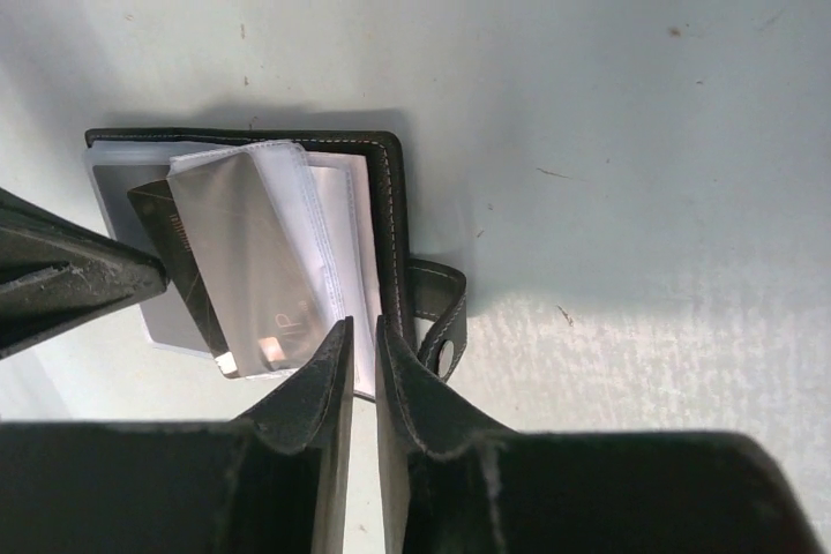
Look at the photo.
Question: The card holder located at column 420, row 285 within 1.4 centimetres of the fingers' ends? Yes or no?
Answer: No.

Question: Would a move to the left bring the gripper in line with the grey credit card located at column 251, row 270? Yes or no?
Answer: Yes.

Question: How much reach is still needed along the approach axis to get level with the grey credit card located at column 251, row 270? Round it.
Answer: Still 3 centimetres.

